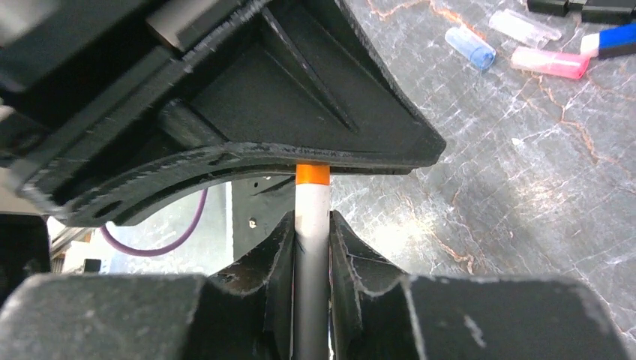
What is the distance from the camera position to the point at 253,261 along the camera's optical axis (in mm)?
87

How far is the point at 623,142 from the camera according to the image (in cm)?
17.1

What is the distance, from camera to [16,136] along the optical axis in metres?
0.072

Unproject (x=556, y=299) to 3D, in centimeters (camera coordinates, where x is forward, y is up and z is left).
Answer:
(3.3, -1.2, -2.5)

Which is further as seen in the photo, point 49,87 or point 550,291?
point 49,87

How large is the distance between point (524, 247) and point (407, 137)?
4.92 inches

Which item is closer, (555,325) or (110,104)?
(555,325)

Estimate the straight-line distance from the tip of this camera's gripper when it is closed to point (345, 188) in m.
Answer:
0.134

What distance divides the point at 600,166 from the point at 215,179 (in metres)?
0.199

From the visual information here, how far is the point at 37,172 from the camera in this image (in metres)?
0.074

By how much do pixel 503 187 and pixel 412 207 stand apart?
0.061 metres

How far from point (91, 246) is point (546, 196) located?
747 mm

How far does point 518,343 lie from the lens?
1.19 inches

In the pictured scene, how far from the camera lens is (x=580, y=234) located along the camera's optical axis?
17.3 cm

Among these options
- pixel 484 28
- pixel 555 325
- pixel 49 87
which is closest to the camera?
pixel 555 325

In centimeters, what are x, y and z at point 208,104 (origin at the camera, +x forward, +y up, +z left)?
(9.8, 2.3, 3.3)

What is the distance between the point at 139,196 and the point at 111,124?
24 mm

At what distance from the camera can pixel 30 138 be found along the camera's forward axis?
0.074m

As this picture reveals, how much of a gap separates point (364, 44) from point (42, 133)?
0.093 metres

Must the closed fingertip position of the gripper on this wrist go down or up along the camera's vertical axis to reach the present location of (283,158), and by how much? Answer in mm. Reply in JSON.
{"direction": "up", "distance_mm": 24}

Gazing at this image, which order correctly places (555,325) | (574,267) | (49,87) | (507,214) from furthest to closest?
1. (507,214)
2. (574,267)
3. (49,87)
4. (555,325)

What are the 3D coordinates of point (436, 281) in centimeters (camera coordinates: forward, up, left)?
(3.4, -1.1, -1.3)

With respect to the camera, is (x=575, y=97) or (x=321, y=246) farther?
(x=575, y=97)

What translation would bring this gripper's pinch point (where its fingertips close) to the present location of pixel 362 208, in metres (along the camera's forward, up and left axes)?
(0.115, -0.006, -0.039)

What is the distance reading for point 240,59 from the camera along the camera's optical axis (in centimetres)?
10.3

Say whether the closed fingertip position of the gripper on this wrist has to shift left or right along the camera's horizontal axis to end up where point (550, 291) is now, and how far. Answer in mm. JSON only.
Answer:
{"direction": "right", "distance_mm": 26}

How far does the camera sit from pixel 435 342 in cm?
3.1
